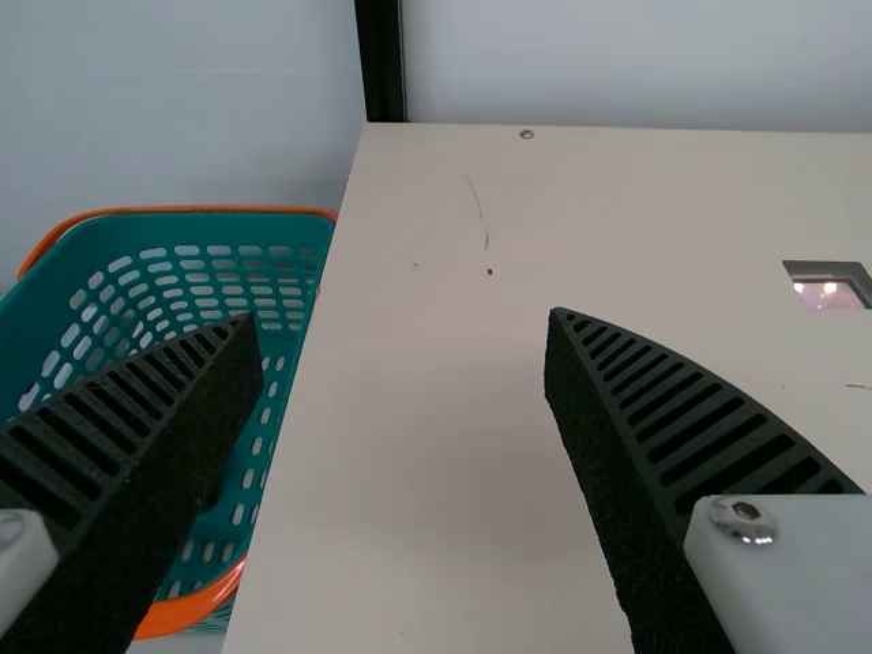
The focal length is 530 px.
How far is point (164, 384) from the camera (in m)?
0.100
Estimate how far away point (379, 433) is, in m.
0.325
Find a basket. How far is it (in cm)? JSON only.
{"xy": [134, 278], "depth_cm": 55.4}
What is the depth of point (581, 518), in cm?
29.2
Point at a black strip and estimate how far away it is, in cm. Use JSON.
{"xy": [374, 37], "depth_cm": 50.1}
